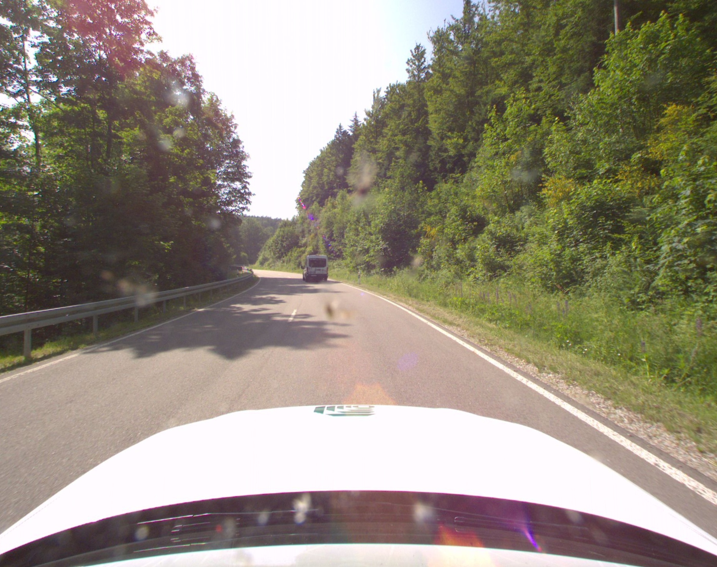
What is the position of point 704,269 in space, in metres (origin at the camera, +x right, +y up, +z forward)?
(7.35, 0.32, 8.39)

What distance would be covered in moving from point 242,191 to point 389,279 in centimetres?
3107

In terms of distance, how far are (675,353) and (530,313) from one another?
473cm

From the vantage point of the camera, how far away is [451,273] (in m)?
20.2

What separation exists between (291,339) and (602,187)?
11.1m

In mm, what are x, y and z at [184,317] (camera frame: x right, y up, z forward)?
(-5572, -1047, 11661)

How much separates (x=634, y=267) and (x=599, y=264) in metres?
1.25

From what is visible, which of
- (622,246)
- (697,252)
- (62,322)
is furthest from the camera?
(622,246)

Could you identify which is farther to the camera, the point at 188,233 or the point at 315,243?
the point at 315,243

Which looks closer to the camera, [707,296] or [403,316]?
[707,296]

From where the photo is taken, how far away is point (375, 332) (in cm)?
855

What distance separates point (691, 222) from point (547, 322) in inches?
136

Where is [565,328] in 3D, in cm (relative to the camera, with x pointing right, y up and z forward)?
(451, -96, 853)

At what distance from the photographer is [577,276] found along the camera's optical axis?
11391mm

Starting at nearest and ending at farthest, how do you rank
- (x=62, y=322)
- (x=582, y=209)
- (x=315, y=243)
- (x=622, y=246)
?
1. (x=62, y=322)
2. (x=622, y=246)
3. (x=582, y=209)
4. (x=315, y=243)

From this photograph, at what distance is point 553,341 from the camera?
8.52m

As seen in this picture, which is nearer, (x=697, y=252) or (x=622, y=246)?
(x=697, y=252)

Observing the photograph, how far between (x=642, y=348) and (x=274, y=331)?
706 cm

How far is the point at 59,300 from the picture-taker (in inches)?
513

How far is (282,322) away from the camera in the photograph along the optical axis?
1009 cm

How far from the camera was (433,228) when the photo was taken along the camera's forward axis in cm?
2860

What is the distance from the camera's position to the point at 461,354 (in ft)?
21.3

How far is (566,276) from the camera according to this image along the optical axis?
1174 cm
